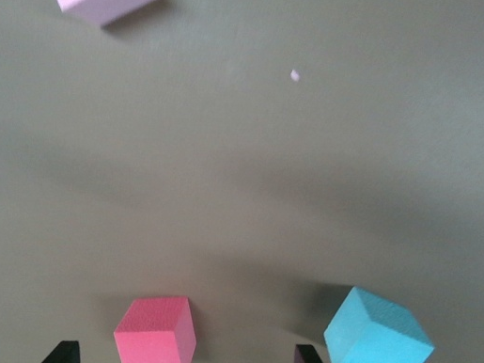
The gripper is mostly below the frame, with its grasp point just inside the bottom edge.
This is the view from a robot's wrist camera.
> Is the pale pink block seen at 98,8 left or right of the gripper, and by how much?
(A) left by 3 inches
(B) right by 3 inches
(A) left by 3 inches
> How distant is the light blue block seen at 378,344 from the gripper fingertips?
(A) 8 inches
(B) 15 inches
(A) 8 inches
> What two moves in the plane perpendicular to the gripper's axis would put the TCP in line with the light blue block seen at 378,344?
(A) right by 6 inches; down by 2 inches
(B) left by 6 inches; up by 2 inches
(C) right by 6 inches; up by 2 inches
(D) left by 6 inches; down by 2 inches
(A) right by 6 inches; down by 2 inches
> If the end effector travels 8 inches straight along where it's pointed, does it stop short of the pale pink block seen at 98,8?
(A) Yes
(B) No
(B) No
